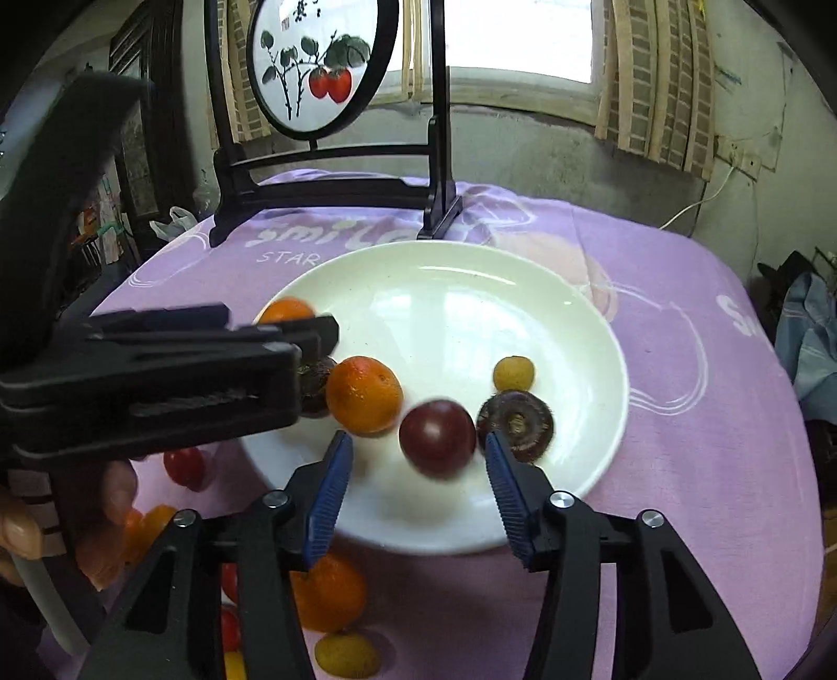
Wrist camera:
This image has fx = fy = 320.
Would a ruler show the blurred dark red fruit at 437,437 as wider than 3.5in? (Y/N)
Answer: N
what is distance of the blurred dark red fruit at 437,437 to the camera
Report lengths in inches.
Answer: The camera is 5.6in from the blurred dark red fruit at 437,437.
